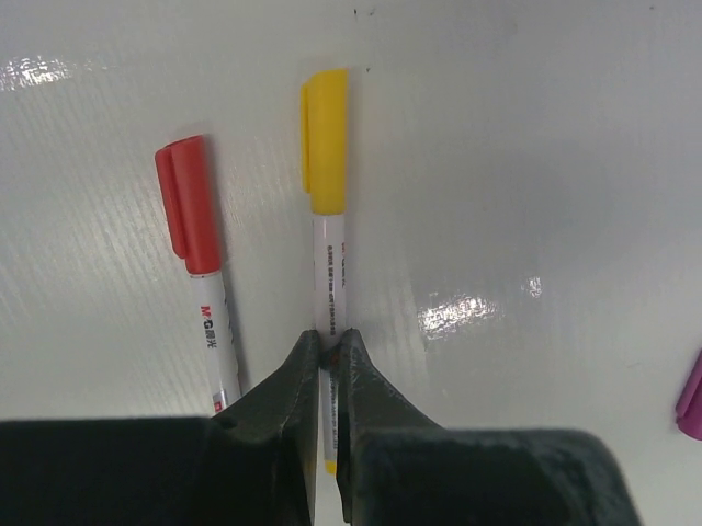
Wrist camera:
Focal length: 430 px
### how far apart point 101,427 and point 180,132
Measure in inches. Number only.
4.5

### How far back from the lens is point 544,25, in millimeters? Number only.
134

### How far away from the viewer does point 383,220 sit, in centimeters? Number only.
14.5

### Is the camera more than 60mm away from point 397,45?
yes

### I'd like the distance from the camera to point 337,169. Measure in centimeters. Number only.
13.0

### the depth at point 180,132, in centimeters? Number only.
13.1

